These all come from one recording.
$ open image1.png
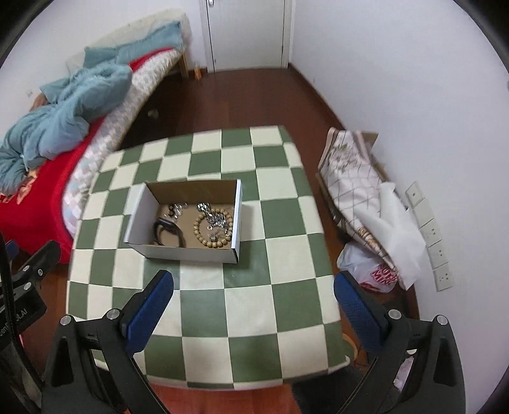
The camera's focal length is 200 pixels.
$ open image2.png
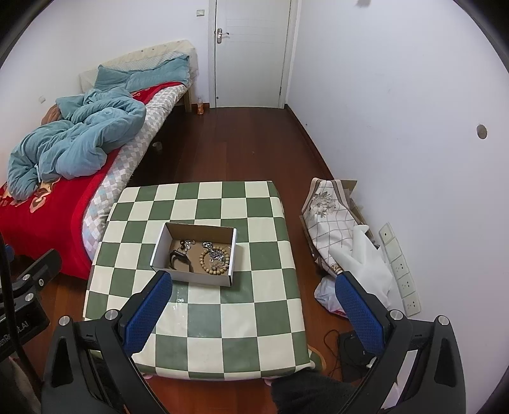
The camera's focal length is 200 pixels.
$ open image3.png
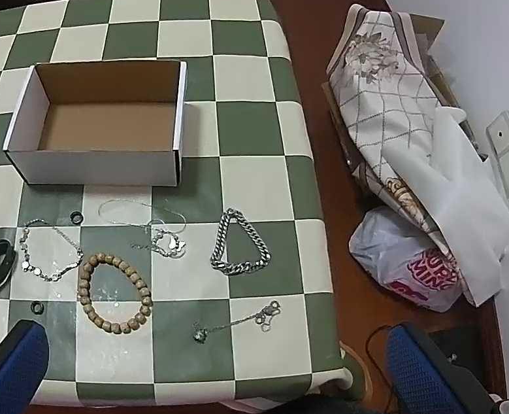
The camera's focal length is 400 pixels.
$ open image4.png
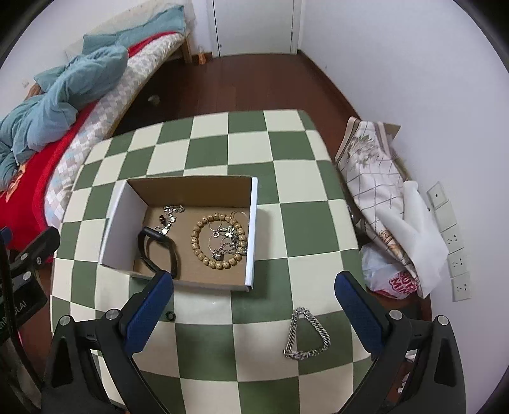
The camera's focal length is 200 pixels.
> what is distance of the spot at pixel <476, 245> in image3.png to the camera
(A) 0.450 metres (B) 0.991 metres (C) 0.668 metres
C
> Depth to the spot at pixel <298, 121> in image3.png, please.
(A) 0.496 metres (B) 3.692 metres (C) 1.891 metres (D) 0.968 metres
A
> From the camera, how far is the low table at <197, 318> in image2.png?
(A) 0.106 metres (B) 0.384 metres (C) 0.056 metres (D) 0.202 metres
B
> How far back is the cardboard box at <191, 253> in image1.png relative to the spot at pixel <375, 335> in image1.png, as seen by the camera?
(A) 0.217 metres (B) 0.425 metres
A
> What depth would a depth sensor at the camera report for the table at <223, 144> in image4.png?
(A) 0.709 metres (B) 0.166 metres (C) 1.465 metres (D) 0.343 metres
D
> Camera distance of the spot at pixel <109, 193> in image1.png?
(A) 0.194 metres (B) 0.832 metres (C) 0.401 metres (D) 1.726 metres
C
